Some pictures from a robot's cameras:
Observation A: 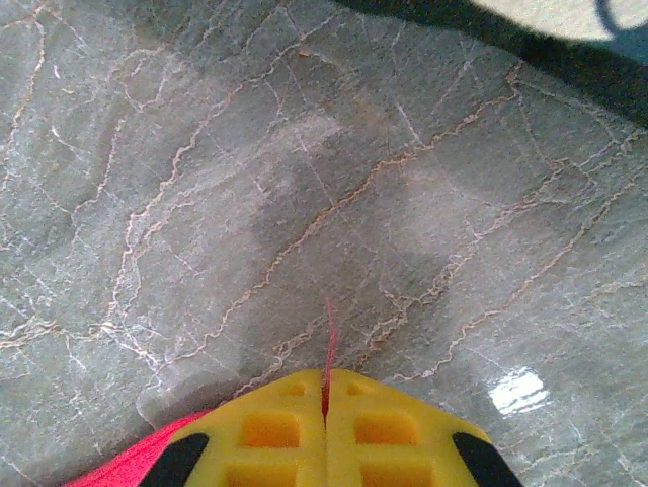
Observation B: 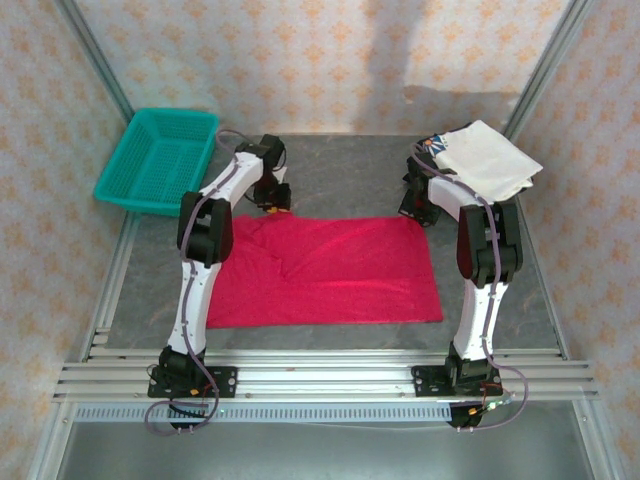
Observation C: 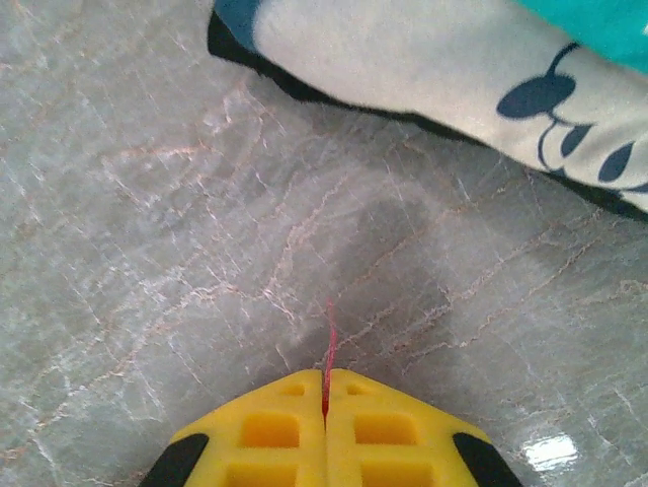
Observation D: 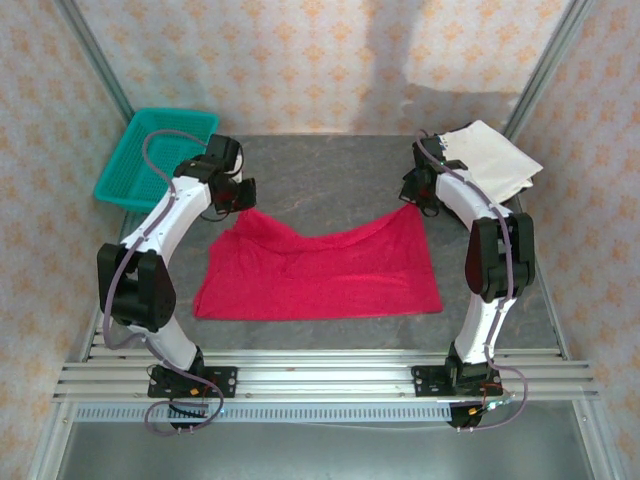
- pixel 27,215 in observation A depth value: 102 millimeters
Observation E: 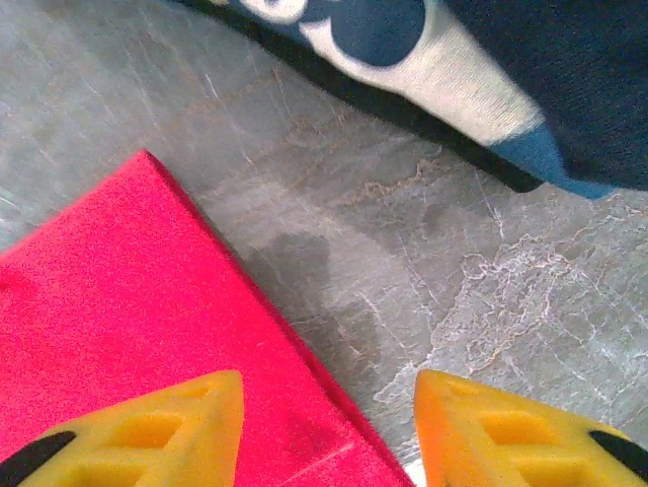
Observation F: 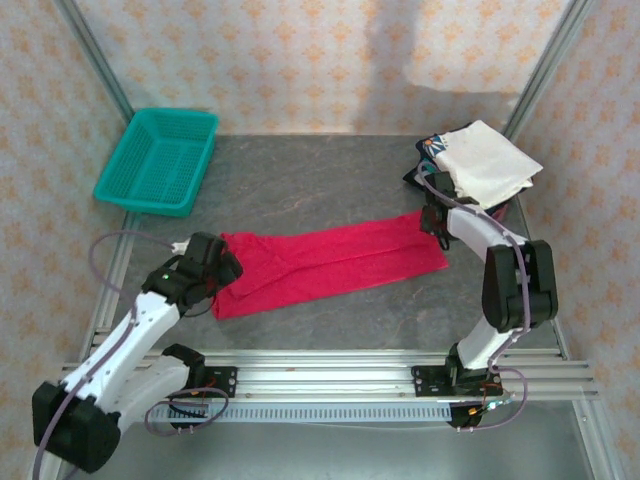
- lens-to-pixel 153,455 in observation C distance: 188 millimeters
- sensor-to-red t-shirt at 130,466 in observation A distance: 109 millimeters
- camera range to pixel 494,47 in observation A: 90 millimeters
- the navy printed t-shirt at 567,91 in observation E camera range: 78 millimeters
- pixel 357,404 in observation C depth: 77 millimeters
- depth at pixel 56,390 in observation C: 195 millimeters
